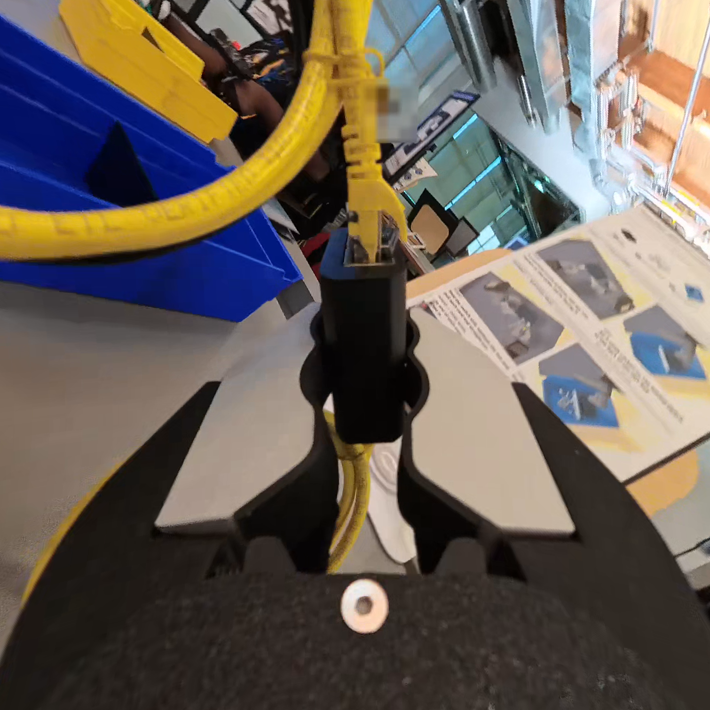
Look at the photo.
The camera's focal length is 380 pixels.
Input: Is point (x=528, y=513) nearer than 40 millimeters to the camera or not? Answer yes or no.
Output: no
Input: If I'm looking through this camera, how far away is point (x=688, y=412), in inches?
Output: approx. 14.8 inches
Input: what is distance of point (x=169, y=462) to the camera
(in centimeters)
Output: approx. 7.4 centimeters
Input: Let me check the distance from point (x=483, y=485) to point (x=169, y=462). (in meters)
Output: approx. 0.059 meters
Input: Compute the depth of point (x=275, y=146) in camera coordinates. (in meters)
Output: approx. 0.079 meters
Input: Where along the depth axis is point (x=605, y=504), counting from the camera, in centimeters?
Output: approx. 6.5 centimeters
